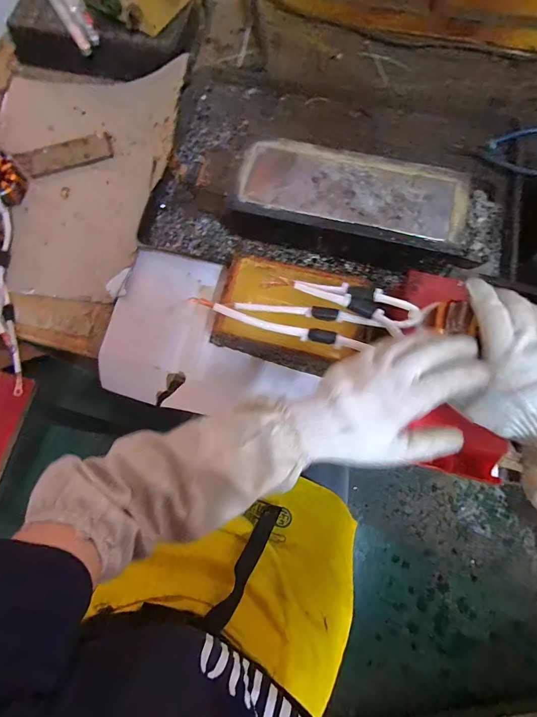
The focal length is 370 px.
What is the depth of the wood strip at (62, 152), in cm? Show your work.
Opposite edges: (17, 166), (112, 142)
True size ≈ 18.3 cm
Apparent size = √((112 − 17)² + (166 − 142)²) = 98 px
Depth = focal length × true size ÷ apparent size = 370 × 18.3 ÷ 98 = 69.1 cm
